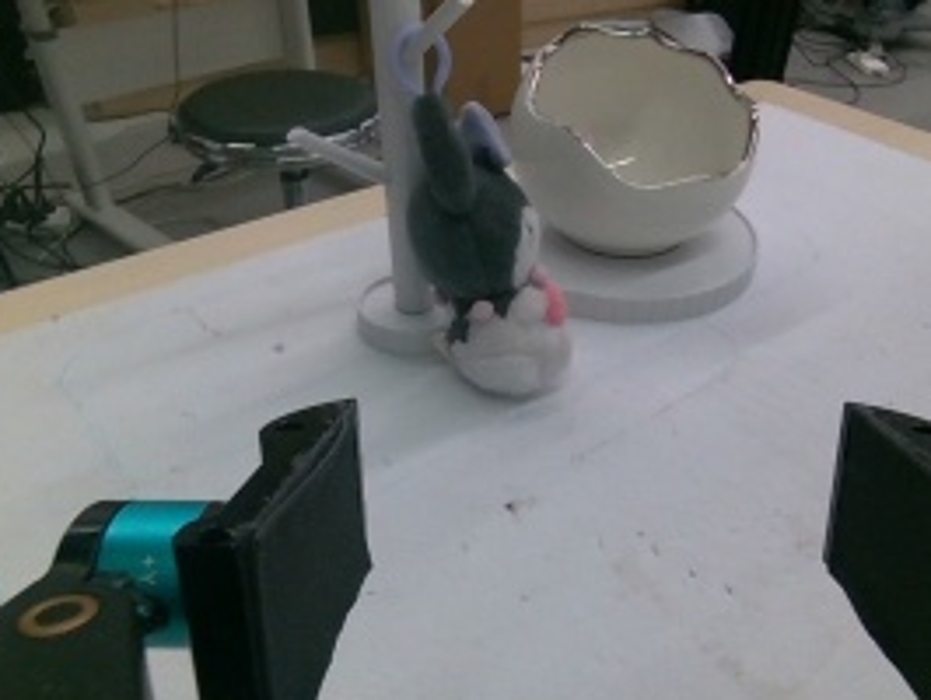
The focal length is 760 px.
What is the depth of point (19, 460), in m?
0.313
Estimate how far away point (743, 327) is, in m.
0.406
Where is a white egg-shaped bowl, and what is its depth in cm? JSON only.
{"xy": [631, 117], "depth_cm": 46.0}
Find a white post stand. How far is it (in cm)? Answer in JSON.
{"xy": [404, 320], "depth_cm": 37.7}
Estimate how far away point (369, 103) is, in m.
1.151
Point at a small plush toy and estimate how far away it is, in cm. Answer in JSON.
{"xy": [470, 215], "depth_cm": 30.1}
